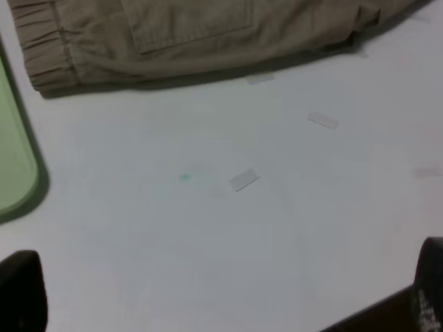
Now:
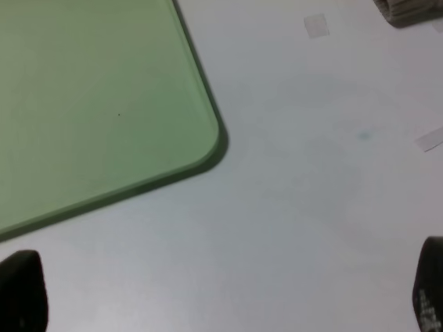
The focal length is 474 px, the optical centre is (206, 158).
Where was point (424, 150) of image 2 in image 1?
[235, 190]
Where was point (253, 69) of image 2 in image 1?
[79, 110]
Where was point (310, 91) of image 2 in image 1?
[134, 134]
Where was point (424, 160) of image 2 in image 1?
[235, 200]
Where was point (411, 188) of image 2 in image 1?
[224, 227]
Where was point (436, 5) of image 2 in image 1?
[246, 59]
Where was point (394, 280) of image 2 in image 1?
[207, 317]
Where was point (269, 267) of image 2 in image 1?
[86, 316]
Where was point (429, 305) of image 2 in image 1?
on the gripper
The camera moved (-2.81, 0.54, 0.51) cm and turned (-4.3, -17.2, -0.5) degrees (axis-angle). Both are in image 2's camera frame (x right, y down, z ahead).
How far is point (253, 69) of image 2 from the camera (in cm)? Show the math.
Same point in image 1: (79, 110)
Lens distortion: small
Corrected for the turn = (79, 110) rotated by (4.3, 17.2, 0.5) degrees = (224, 75)
Shift in x = 224 − 253 = -29 px
Pixels from centre = 224 − 206 = 18 px
Depth = (focal length × move right − pixels from centre × move ahead) / shift = (474 × (-2.81) − 18 × 0.51) / (-29) = (-1331.94 − 9.18) / (-29) = -1341.12 / (-29) = 46.2 cm
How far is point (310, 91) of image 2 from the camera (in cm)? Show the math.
Same point in image 1: (134, 134)
Lens distortion: small
Corrected for the turn = (134, 134) rotated by (4.3, 17.2, 0.5) degrees = (278, 98)
Shift in x = 278 − 310 = -32 px
Pixels from centre = 278 − 206 = 72 px
Depth = (focal length × move right − pixels from centre × move ahead) / shift = (474 × (-2.81) − 72 × 0.51) / (-32) = (-1331.94 − 36.72) / (-32) = -1368.66 / (-32) = 42.8 cm
